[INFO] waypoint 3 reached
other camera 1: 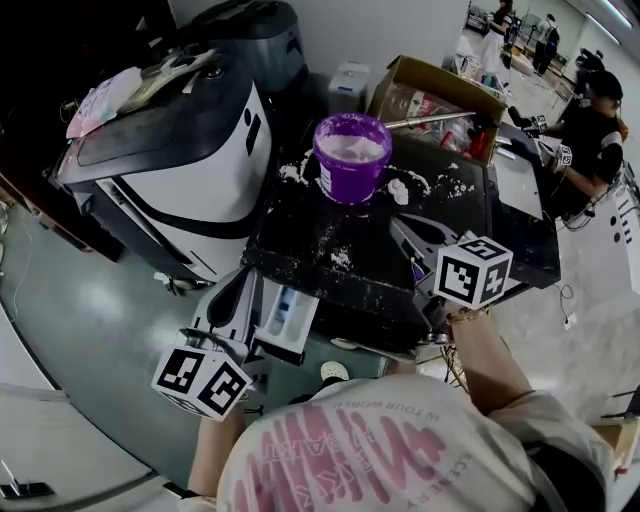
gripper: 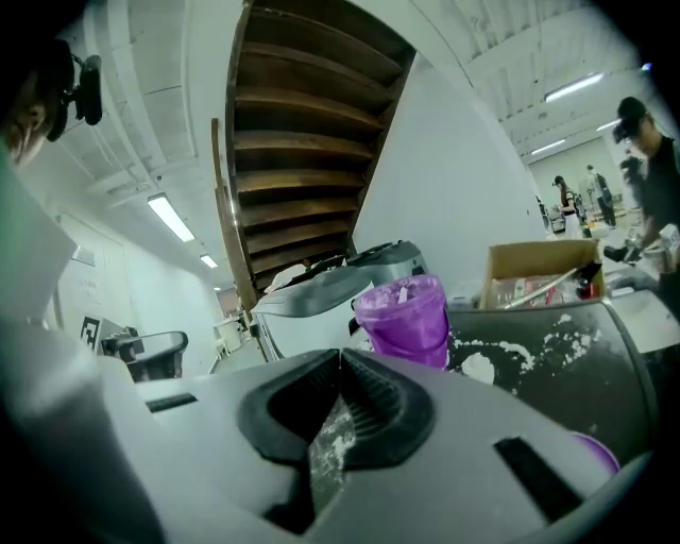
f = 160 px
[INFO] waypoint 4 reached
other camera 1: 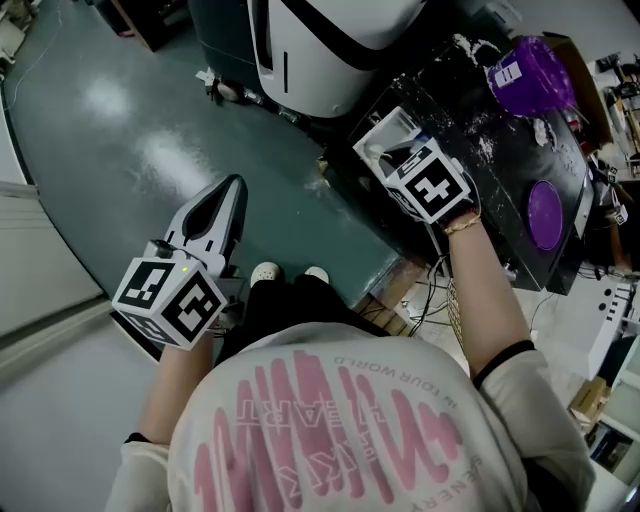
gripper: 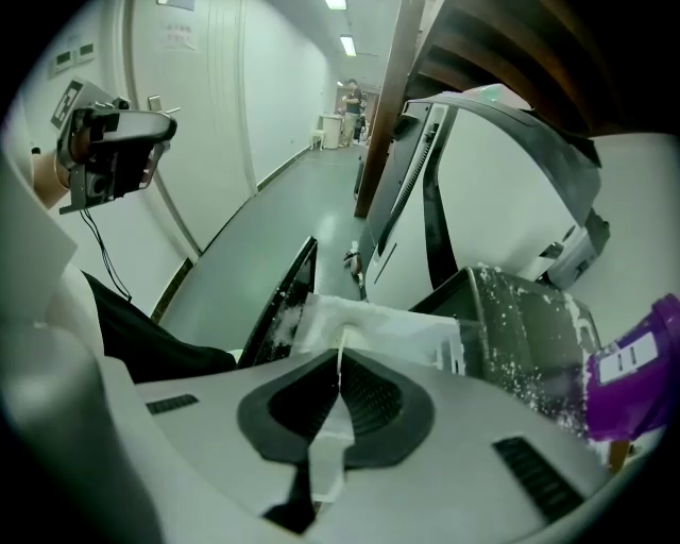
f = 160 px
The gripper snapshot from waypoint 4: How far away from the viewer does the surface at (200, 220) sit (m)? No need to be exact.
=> It's about 1.1m away.
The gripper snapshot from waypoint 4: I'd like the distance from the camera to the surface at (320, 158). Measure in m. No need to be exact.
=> Close to 2.8m.
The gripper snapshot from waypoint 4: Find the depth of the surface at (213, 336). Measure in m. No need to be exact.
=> It's roughly 0.8m from the lens.
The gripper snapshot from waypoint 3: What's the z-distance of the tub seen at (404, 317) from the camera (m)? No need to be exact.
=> Depth: 0.2m.
